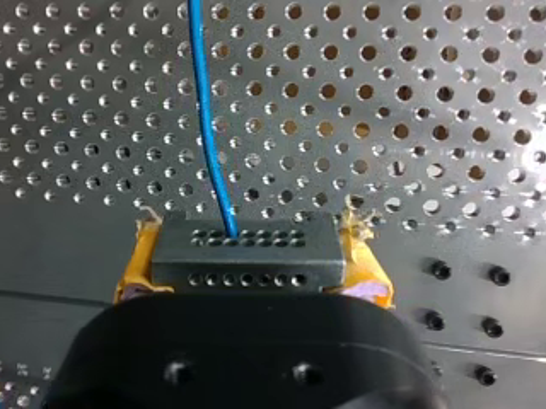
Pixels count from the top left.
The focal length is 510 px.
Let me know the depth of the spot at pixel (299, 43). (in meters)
0.276 m.
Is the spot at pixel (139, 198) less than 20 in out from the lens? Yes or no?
Yes.
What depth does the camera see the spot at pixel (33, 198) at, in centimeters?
31.8 cm.
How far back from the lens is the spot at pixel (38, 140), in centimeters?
31.0 cm.
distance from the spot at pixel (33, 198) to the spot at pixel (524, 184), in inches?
11.3 in.
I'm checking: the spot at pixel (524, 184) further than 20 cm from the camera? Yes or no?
Yes.
